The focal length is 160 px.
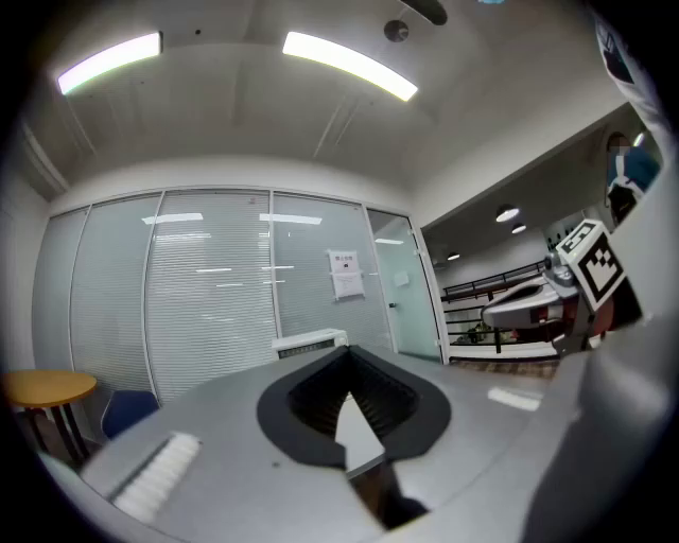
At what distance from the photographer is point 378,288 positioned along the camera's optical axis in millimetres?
1667

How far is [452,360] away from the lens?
71.17 inches

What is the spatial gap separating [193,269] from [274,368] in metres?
1.416

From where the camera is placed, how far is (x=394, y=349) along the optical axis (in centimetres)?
152.7

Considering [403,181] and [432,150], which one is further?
[403,181]

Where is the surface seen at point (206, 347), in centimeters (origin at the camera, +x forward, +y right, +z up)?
(87.3, -96.0, -55.6)

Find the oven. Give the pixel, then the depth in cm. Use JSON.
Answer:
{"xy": [310, 343], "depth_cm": 78.8}

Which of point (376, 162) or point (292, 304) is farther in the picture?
point (376, 162)

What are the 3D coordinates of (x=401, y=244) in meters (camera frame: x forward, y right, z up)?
(2.409, 0.952, 0.397)

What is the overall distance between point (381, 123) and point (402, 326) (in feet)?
10.269

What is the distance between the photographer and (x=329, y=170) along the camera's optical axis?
1.870 meters

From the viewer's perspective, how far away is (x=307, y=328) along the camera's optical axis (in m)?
1.246

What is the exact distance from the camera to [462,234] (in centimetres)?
421.7

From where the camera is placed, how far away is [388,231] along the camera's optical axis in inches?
86.12

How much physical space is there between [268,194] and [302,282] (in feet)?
3.118

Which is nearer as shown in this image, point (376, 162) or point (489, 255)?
point (376, 162)

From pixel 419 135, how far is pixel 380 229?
188.8cm

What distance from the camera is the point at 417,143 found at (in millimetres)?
2201
